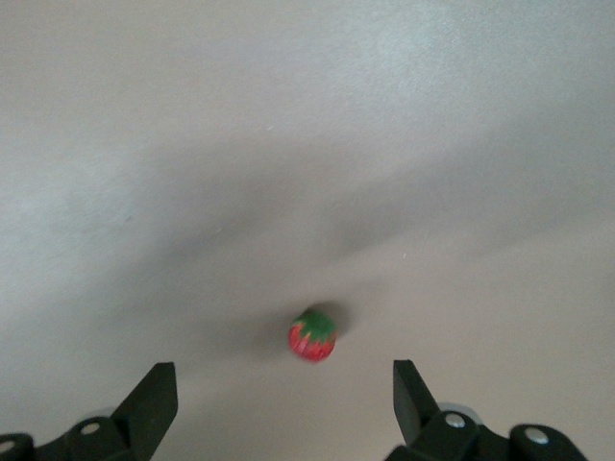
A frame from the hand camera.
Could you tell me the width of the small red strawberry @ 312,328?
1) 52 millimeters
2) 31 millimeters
2) 31 millimeters

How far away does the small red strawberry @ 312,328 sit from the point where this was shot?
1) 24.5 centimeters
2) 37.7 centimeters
1) 24.5 centimeters

